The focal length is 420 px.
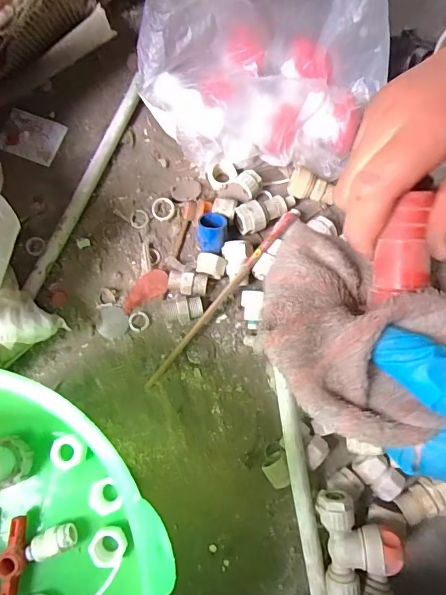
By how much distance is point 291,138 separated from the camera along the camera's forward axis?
439 millimetres

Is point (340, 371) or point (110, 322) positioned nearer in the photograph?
point (340, 371)

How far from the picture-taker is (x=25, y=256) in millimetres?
450

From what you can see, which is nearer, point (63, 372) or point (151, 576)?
point (151, 576)

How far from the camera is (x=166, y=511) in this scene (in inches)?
15.74

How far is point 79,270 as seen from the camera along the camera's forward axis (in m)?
0.45

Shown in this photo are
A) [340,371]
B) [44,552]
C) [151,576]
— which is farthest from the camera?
[44,552]

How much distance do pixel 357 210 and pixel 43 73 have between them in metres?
0.43

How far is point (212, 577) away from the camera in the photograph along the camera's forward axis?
0.39 m

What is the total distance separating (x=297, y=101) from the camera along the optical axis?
0.45m

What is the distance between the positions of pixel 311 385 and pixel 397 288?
0.195 feet

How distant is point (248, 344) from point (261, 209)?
0.14 m

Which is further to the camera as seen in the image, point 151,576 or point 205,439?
point 205,439

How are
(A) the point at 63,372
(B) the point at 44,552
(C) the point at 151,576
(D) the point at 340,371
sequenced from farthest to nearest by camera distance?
(A) the point at 63,372, (B) the point at 44,552, (C) the point at 151,576, (D) the point at 340,371

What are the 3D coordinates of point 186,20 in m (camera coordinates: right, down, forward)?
(-0.035, -0.262, 0.399)

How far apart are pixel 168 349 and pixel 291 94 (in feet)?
0.97

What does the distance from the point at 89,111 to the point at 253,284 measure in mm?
283

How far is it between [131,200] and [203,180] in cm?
8.4

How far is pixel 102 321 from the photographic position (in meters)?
0.44

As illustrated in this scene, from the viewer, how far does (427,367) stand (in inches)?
6.52

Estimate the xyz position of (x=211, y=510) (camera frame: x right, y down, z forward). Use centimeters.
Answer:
(-1.1, 20.4, 40.4)

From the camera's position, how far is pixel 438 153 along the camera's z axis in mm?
172

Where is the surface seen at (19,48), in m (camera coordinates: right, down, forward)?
(-0.215, -0.263, 0.444)
